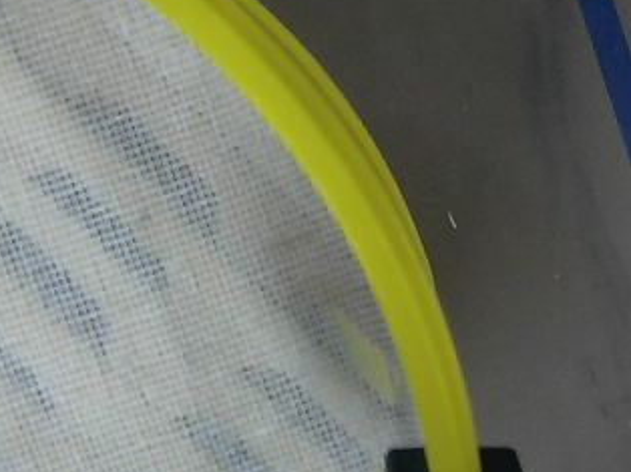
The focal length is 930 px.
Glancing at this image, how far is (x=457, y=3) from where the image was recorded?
269 mm

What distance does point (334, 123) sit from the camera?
0.125 meters

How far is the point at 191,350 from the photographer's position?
6.40 inches

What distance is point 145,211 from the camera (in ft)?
0.518

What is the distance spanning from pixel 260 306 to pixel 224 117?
33 millimetres

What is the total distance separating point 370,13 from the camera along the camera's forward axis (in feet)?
0.891

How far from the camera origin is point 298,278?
156 millimetres

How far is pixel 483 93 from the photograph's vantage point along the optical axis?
27.2cm

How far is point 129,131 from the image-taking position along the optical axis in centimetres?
15.4

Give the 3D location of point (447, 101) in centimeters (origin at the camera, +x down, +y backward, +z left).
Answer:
(-4.0, -27.3, -3.9)

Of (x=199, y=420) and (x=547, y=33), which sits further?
(x=547, y=33)

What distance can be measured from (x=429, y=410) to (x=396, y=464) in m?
0.025

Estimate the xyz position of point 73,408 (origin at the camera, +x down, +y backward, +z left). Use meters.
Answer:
(0.029, -0.166, 0.041)

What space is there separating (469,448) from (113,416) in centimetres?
6.5

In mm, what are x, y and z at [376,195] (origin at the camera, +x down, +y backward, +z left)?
(-6, -127, -8)

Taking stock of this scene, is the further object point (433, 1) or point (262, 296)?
point (433, 1)

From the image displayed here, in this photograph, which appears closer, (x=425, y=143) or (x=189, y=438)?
(x=189, y=438)

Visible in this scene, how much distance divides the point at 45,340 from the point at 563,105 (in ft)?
0.556

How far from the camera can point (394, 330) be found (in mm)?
130
